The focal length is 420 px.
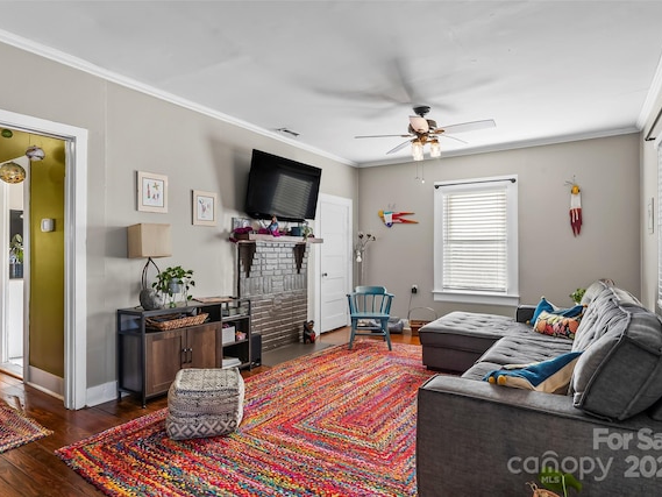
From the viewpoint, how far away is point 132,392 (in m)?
3.38

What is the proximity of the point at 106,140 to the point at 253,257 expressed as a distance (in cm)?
188

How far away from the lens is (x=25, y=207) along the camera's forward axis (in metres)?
3.86

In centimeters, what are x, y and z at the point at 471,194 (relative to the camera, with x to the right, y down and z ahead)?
(197, -75, 588)

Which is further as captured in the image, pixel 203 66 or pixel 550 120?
pixel 550 120

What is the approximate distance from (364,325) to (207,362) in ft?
8.33

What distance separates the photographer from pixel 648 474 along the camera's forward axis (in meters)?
1.43

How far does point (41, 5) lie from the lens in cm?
246

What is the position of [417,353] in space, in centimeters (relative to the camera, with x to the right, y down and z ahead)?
(98, 119, 479)

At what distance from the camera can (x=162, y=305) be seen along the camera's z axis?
11.4ft

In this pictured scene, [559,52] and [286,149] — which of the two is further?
[286,149]

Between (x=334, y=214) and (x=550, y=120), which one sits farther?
(x=334, y=214)

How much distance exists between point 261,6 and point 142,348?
8.24ft

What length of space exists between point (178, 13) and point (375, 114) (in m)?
2.22

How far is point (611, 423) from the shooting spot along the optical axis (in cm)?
151

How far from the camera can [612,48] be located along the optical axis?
291cm

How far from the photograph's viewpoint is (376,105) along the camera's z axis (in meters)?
4.01

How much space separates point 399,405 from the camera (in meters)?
3.20

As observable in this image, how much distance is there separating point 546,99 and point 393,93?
1.46m

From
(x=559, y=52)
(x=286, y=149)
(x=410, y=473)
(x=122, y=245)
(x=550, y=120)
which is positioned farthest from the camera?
(x=286, y=149)

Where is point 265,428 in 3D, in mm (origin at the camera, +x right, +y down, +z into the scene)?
(-428, 1188, 2804)

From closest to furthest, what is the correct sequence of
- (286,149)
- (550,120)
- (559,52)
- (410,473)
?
(410,473), (559,52), (550,120), (286,149)

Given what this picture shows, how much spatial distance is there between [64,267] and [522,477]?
3.39 m
